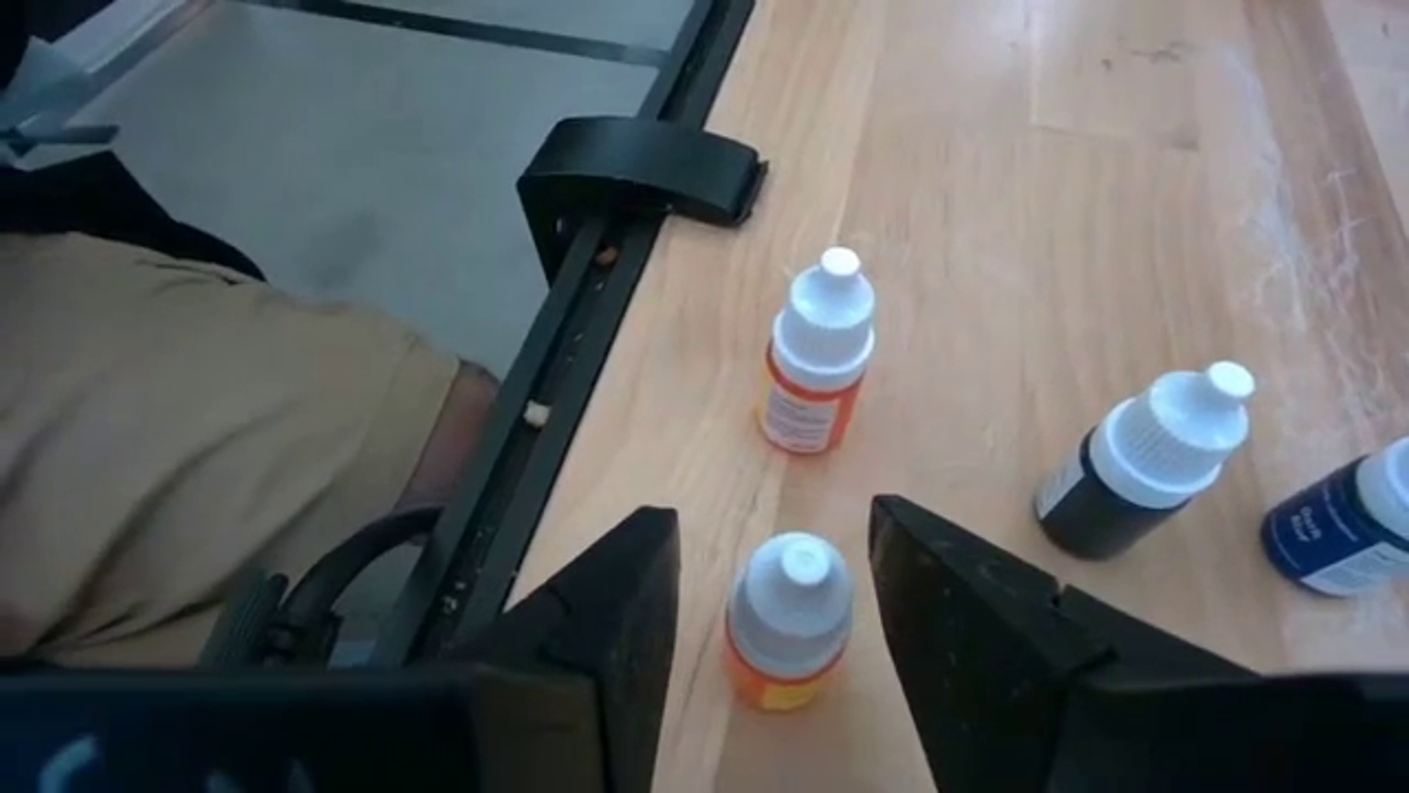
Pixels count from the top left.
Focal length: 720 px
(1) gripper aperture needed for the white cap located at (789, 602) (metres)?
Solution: 0.017 metres
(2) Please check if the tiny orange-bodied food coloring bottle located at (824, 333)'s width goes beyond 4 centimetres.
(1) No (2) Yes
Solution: 1
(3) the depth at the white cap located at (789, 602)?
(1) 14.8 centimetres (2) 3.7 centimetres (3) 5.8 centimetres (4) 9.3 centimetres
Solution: 4
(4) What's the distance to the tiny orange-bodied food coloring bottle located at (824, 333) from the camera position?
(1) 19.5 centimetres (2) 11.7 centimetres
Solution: 2
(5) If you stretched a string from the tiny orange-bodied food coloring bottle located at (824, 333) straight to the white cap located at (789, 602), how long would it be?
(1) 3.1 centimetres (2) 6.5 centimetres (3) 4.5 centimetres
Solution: 3
